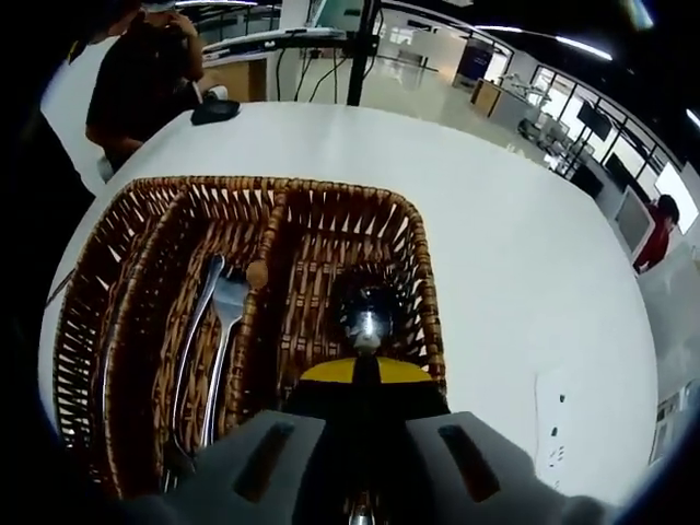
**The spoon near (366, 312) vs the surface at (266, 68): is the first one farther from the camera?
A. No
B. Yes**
A

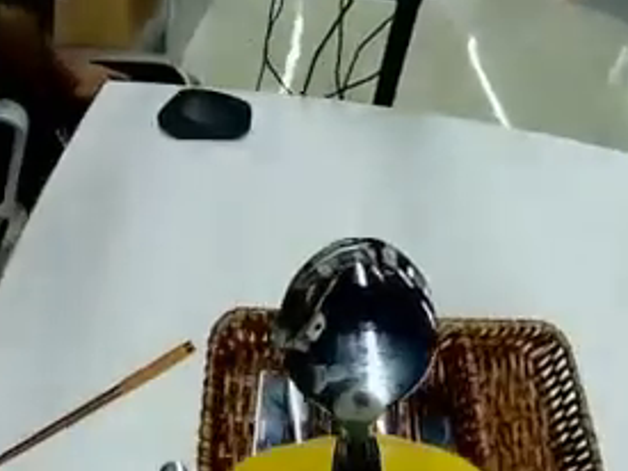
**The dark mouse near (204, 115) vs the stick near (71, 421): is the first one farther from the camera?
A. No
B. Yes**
B

